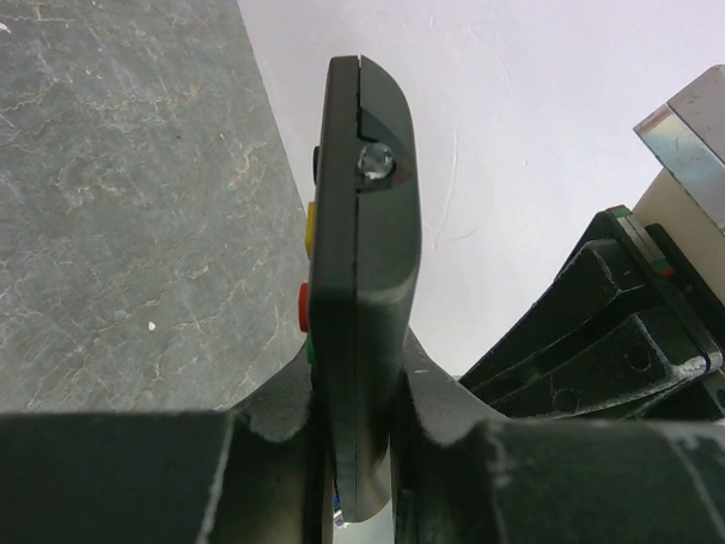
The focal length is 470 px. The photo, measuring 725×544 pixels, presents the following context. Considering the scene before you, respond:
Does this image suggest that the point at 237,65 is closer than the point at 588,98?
Yes

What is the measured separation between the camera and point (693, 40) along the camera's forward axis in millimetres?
679

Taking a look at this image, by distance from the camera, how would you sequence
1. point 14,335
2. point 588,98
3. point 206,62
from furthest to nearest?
point 588,98 > point 206,62 > point 14,335

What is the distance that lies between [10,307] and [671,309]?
28.7 cm

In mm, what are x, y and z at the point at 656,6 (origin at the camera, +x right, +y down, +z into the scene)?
(437, -395, 681)

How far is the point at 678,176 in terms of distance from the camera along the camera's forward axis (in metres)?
0.108

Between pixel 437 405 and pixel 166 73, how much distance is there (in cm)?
48.6

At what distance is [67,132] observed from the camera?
310 millimetres

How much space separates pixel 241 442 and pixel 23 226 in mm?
286

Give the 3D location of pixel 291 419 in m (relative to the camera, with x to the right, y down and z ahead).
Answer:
(-0.011, 0.022, 0.070)

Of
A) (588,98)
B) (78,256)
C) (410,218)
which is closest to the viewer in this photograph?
(410,218)

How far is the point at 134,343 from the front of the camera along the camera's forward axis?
0.312 m

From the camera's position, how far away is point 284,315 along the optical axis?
22.50 inches

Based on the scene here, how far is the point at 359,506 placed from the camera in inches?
4.23

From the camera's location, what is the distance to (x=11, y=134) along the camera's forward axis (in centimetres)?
26.7

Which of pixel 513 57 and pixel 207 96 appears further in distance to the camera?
pixel 513 57

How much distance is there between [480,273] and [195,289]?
20.11 inches

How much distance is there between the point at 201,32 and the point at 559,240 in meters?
0.599

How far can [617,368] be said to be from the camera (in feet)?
0.477

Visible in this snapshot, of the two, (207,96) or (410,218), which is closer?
(410,218)

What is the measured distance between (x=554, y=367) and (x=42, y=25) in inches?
14.89

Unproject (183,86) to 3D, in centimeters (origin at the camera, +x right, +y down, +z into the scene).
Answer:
(-18.5, -19.2, 48.7)

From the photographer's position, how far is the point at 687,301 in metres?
0.144
